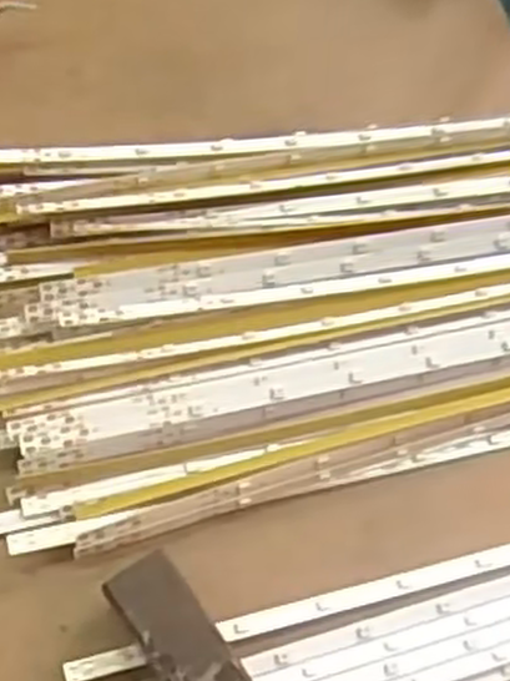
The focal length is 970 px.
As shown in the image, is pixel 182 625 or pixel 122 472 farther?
pixel 122 472

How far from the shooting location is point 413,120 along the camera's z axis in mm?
351

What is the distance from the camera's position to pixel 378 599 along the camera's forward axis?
0.938 feet

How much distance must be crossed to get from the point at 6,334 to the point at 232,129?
0.109 meters

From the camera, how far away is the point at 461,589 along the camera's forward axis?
0.293 m

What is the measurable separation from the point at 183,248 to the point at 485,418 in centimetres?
10.7

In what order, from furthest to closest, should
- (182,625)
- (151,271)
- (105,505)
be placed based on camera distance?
(151,271)
(105,505)
(182,625)

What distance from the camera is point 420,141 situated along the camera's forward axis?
1.110 ft

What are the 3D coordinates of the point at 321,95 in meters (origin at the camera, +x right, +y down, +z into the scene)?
(0.022, -0.084, 0.353)

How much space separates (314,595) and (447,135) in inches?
6.27

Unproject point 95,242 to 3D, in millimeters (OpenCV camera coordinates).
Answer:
(-51, -31, 311)

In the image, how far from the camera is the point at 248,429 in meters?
0.294

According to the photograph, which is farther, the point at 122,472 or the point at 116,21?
the point at 116,21

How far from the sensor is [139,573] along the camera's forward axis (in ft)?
0.839

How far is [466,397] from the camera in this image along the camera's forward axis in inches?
12.19

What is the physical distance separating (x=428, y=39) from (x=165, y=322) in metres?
0.152

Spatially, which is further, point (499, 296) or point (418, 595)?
point (499, 296)

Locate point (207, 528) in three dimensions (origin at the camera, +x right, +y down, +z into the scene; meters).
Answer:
(-0.014, 0.056, 0.285)

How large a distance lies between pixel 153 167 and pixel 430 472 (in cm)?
13.1

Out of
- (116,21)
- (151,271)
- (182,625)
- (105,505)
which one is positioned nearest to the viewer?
(182,625)

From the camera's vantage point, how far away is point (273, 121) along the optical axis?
34.7cm

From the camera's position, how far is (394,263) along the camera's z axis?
0.319 meters

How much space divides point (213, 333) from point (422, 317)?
0.215ft
